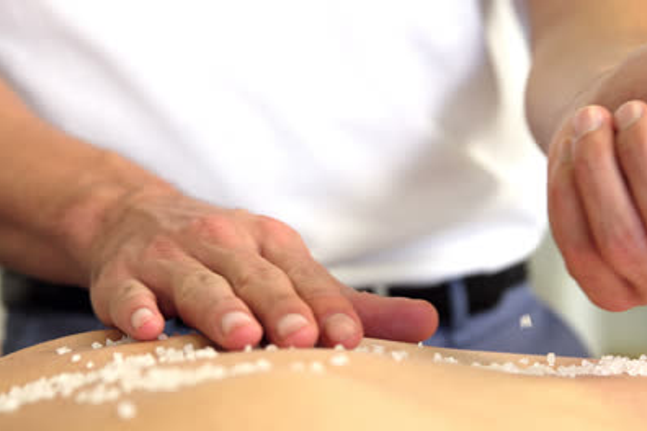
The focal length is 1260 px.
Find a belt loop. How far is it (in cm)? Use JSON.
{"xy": [458, 302], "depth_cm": 96.6}
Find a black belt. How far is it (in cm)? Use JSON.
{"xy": [433, 293], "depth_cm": 97.1}
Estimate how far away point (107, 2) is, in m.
0.952
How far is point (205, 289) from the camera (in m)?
0.691
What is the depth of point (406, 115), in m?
0.981
